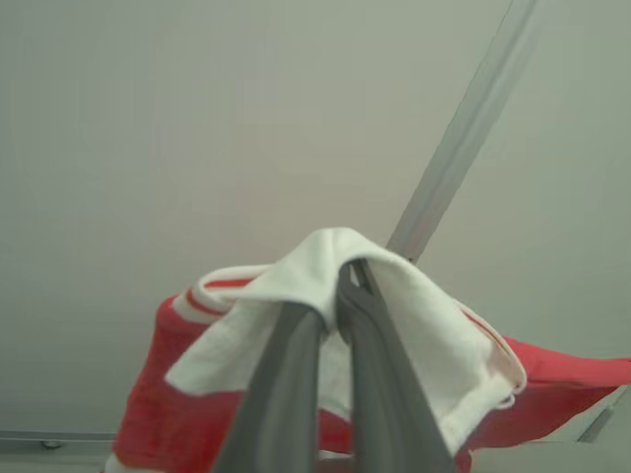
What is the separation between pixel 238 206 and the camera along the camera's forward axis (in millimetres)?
447

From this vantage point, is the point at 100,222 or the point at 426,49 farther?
the point at 426,49

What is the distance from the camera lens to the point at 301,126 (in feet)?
1.414

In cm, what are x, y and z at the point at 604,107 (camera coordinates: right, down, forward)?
(53.4, -24.0, 57.9)

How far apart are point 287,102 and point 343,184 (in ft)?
0.455

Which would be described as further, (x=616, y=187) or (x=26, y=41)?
(x=616, y=187)

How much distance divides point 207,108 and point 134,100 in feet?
0.257

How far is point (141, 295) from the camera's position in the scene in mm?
455

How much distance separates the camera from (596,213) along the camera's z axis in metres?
0.684

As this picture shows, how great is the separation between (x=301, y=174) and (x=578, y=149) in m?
0.537

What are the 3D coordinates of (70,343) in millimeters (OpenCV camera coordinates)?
(-333, 146, 452)

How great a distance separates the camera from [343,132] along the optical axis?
1.482ft

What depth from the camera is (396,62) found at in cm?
43.7

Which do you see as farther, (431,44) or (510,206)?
(510,206)

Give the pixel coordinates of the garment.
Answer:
[566,381]

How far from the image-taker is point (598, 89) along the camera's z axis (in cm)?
55.9

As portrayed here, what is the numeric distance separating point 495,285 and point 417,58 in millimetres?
471

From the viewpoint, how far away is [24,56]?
31.8cm
